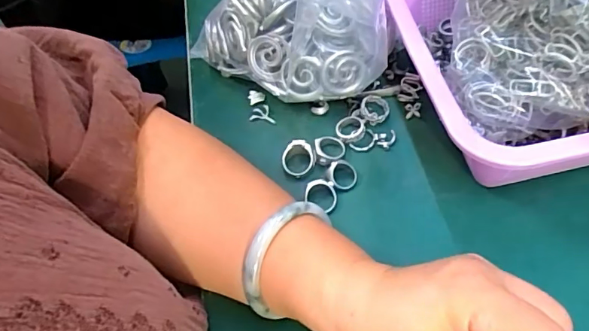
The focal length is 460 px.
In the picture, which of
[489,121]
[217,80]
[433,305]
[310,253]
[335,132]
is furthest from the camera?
[217,80]

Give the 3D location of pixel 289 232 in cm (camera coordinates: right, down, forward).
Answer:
(-0.2, 3.6, 26.3)

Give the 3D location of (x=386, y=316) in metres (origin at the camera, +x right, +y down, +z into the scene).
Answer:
(0.043, 0.069, 0.217)

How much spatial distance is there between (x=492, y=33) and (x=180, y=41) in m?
0.661

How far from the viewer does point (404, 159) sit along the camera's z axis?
35.4cm

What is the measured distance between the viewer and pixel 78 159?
0.248 m

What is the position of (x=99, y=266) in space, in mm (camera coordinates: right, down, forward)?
(-82, 43, 215)

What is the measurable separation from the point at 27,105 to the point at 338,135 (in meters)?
0.209

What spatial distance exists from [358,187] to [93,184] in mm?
174

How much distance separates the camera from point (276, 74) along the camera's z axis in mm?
377

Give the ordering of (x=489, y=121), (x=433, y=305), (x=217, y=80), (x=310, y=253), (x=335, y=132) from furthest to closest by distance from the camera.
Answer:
(x=217, y=80), (x=335, y=132), (x=489, y=121), (x=310, y=253), (x=433, y=305)

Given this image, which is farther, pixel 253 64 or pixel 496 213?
pixel 253 64

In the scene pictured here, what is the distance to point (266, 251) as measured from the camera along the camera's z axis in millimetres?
258

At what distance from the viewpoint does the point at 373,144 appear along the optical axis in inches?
14.25

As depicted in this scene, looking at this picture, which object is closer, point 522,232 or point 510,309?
point 510,309

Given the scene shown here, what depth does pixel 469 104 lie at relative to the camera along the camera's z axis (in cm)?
30.0

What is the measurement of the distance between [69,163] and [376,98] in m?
0.230

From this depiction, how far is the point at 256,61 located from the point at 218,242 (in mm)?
170

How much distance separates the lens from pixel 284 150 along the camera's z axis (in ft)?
1.163

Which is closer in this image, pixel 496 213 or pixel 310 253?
pixel 310 253

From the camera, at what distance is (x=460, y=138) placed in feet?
0.851

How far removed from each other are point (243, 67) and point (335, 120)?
0.095 meters

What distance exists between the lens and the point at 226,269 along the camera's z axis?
280 mm
